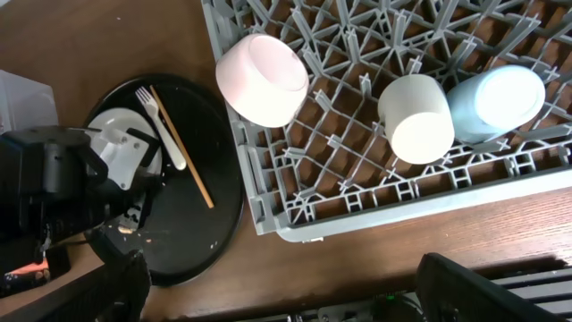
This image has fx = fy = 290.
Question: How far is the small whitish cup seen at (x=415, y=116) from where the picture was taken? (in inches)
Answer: 10.7 in

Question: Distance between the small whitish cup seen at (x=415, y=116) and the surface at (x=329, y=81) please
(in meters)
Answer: 0.164 m

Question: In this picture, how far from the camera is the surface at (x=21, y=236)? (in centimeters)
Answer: 26.4 cm

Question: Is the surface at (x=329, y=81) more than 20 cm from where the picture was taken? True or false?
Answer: true

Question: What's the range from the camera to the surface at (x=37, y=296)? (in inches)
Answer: 23.8 in

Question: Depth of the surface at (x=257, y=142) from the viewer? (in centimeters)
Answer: 41.9 cm

